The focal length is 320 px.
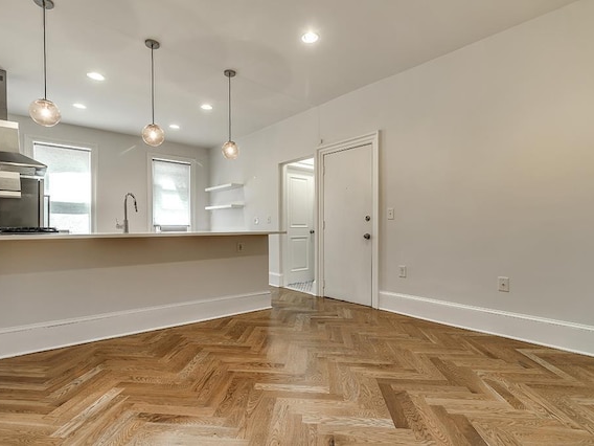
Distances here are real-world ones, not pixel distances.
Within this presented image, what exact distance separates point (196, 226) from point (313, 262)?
2714 mm

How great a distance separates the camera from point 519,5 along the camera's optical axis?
8.00ft

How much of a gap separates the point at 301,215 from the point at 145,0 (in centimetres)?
366

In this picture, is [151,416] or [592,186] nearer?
[151,416]

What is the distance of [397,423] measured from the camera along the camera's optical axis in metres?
1.58

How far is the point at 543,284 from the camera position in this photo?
258 cm

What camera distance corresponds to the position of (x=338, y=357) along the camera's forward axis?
93.5 inches

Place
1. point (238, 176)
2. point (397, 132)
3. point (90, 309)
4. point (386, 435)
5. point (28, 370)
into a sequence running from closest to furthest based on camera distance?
point (386, 435) → point (28, 370) → point (90, 309) → point (397, 132) → point (238, 176)

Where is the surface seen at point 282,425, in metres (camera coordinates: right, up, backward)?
(-0.07, -1.01, -1.58)

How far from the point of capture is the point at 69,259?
8.89ft

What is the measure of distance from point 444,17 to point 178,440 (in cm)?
343

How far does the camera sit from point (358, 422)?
159 centimetres

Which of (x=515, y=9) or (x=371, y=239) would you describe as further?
(x=371, y=239)

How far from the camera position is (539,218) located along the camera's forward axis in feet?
8.53

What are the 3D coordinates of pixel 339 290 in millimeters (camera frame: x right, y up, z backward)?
(578, -914, -4268)

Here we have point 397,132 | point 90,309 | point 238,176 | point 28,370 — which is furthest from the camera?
point 238,176

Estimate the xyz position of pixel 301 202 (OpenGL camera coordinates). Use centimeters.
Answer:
(9, 35, -548)

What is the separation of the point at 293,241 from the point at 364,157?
2.05 m

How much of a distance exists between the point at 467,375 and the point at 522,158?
1870 millimetres

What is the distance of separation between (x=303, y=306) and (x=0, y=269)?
2.85 meters

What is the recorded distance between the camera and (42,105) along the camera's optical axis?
2.52 metres

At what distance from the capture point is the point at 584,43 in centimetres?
237

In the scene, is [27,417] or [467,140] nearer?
[27,417]
